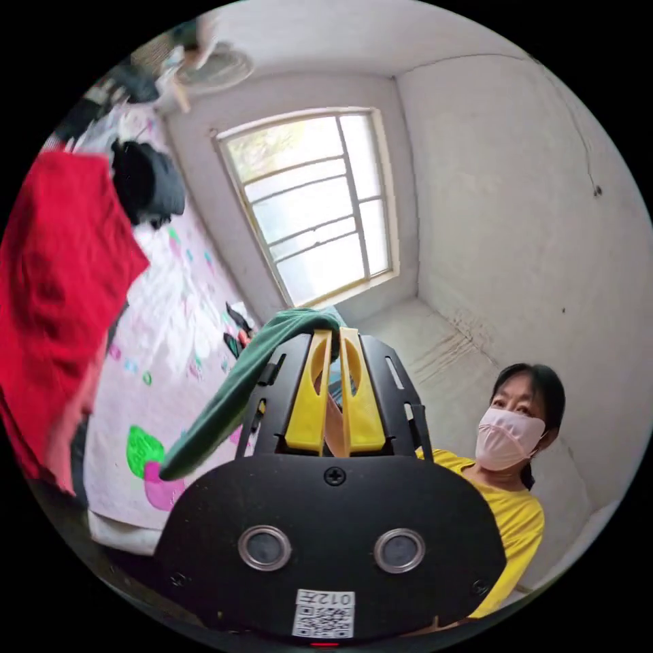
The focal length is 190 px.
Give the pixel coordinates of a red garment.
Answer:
(58, 286)

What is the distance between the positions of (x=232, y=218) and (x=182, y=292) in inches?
51.35

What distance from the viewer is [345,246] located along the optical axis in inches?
97.78

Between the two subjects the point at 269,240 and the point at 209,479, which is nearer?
the point at 209,479

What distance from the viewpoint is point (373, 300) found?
2996 mm

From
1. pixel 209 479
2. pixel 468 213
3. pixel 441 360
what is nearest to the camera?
pixel 209 479

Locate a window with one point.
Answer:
(313,204)

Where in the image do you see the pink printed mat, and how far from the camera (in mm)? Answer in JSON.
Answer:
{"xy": [170, 326], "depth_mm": 612}

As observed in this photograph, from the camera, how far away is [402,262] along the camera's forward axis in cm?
273.2

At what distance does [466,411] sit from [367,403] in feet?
8.30

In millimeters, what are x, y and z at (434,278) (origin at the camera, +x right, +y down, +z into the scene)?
(1626, -837, 2623)

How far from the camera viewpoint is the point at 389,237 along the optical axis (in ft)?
8.51

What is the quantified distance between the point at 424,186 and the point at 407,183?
0.23 metres

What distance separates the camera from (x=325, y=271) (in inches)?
103.04

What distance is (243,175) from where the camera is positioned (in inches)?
60.37

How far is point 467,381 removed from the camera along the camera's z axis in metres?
2.03

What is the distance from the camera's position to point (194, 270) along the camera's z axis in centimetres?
103.4

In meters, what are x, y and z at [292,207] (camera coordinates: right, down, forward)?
(-0.432, -1.486, 1.961)

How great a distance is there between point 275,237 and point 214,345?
1.69 meters
